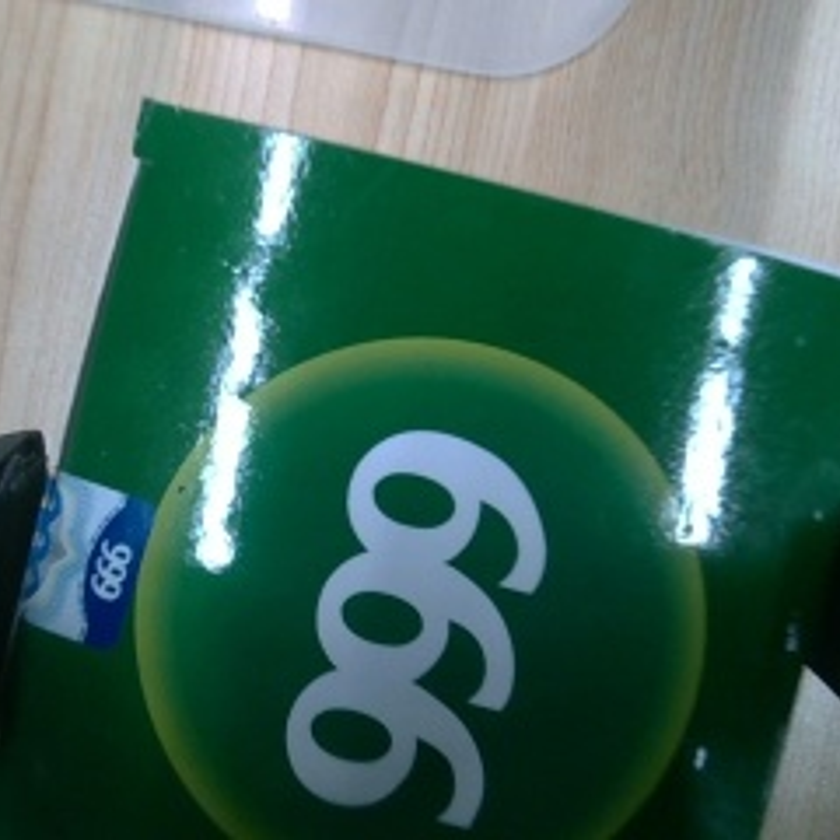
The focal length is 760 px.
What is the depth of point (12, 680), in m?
0.069
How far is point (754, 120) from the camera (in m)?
0.146
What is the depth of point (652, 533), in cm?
7.3
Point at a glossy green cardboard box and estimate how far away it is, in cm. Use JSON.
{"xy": [449, 498], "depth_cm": 7.3}
